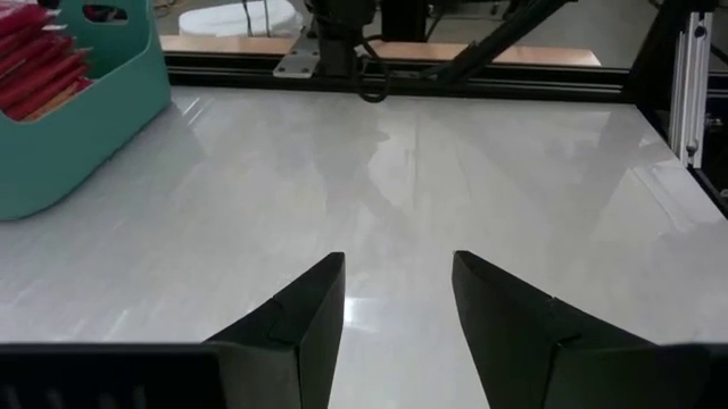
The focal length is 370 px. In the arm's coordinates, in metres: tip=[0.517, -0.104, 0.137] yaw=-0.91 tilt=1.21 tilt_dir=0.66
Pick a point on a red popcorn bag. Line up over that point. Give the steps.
Red popcorn bag: at (21, 109)
Where the gripper would land: below the image
Error right in the image ≈ -0.322 m
Error up in the image ≈ 0.235 m
Image right, in the arm's axes = (cos(yaw), sin(yaw)) = (cos(-0.91), sin(-0.91)) = (0.614, -0.790)
Image up, in the arm's axes = (-sin(yaw), cos(yaw)) = (0.790, 0.614)
Move = error right × image right + error up × image up = -0.322 × (0.614, -0.790) + 0.235 × (0.790, 0.614) = (-0.012, 0.399) m
Target = tip + move = (0.517, -0.104) + (-0.012, 0.399) = (0.505, 0.295) m
Length of the move = √((-0.012)² + 0.399²) = 0.399 m
Lined up before moving (within 0.02 m)? 0.399 ≥ 0.02, so no
